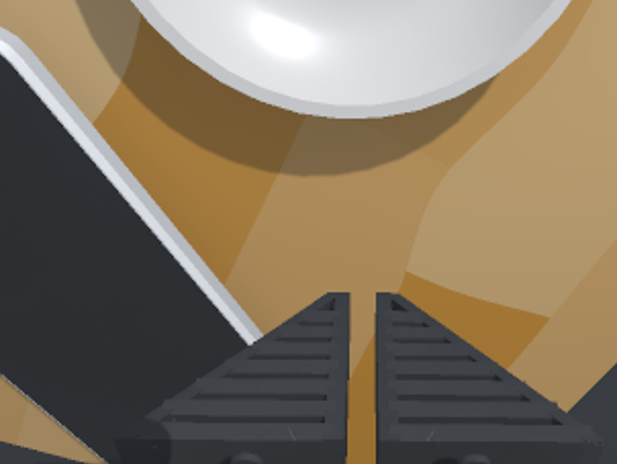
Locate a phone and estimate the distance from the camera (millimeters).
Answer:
[31, 236], 176 millimeters

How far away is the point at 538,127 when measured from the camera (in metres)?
0.157

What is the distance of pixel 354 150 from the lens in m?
0.164

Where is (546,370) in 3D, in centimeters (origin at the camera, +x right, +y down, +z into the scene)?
(7.7, 4.5, 20.4)

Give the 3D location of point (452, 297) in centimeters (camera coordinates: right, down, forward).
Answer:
(4.2, 1.9, 18.9)

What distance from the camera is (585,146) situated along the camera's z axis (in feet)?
0.519

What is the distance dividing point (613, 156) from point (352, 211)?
0.224 ft

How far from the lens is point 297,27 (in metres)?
0.140

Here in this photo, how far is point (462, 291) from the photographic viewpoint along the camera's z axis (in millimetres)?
187

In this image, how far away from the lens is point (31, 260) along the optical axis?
0.593 ft

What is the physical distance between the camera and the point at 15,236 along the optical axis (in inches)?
6.94

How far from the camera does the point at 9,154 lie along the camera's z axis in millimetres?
162
